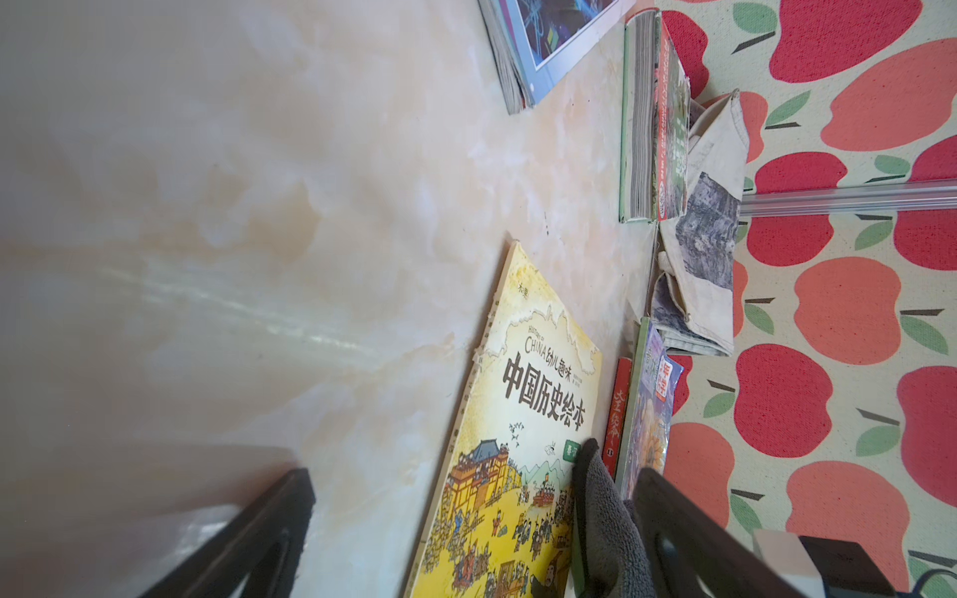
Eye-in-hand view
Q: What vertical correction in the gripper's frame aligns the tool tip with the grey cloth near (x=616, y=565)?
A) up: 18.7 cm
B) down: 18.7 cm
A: B
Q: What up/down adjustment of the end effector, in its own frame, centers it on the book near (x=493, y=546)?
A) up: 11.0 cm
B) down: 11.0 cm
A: B
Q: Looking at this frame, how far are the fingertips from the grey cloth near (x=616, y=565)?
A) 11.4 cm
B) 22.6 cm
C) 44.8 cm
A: B
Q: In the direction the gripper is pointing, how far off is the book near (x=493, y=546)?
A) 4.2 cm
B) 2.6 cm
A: A
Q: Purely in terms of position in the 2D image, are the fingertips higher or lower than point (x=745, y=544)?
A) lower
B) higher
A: B
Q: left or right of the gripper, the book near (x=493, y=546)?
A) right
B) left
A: A
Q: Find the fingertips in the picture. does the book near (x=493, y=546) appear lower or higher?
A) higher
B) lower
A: B
